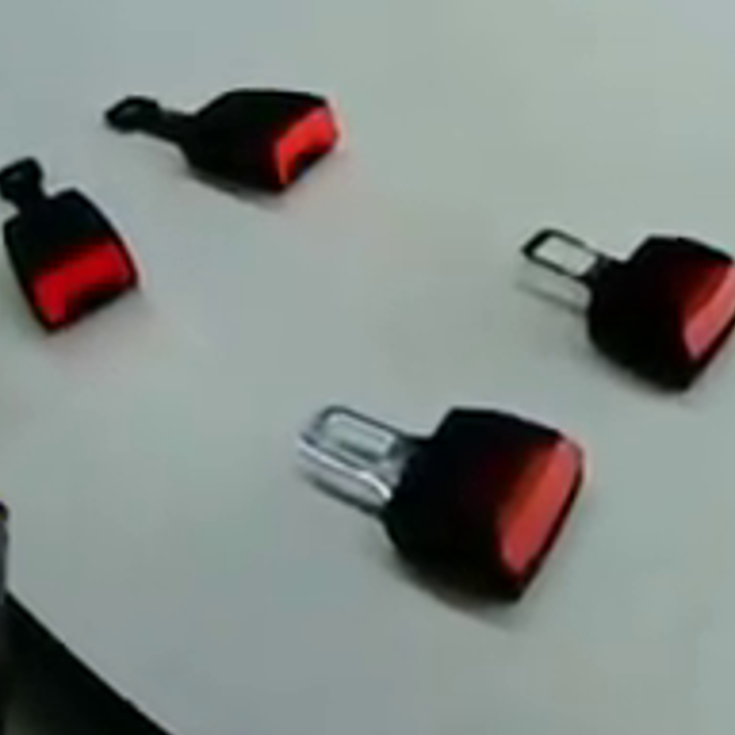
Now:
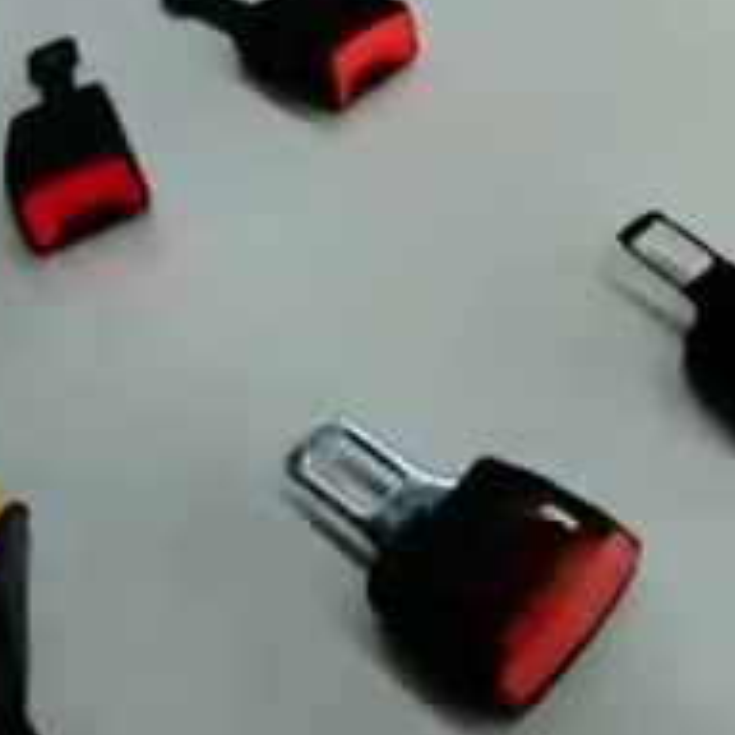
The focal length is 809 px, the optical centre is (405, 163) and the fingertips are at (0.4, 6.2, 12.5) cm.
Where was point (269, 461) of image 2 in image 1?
[281, 448]
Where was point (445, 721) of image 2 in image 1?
[458, 609]
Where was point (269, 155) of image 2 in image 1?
[227, 232]
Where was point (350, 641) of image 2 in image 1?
[369, 564]
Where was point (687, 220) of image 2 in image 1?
[573, 231]
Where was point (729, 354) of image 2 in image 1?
[620, 316]
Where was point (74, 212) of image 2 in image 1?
[79, 291]
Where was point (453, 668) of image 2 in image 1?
[458, 559]
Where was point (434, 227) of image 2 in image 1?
[375, 267]
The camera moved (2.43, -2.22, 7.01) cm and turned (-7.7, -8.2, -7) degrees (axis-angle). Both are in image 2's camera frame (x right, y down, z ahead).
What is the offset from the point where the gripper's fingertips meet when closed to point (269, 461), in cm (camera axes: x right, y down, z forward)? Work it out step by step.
Match in image 1: (281, 448)
Lens distortion: large, but it has little effect on this depth
Corrected for the turn = (281, 448) rotated by (7.7, 8.2, 7) degrees = (374, 318)
Shift in y = 318 - 461 = -143 px
Pixels from centre = 318 - 163 = 155 px
Depth = (focal length * move down - pixels from centre * move ahead) / shift = (809 * (-2.22) - 155 * 7.01) / (-143) = (-1795.98 - 1086.55) / (-143) = -2882.53 / (-143) = 20.2 cm
Right of the camera ≈ -3.6 cm
Down from the camera ≈ 7.9 cm
From the fingertips = (right, down, depth) - fingertips = (-3.6, 7.9, 20.2) - (0.4, 6.2, 12.5) = (-4.0, 1.7, 7.7) cm
Between the fingers? no
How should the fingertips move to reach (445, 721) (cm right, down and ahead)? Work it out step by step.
Match in image 1: (458, 609)
Lens distortion: too large to triangulate
Estimated depth ≈ 15.4 cm
Right of the camera ≈ 0.9 cm
Down from the camera ≈ 12.9 cm
From the fingertips = (right, down, depth) - fingertips = (0.9, 12.9, 15.4) - (0.4, 6.2, 12.5) = (0.5, 6.7, 2.9) cm
Between the fingers? no
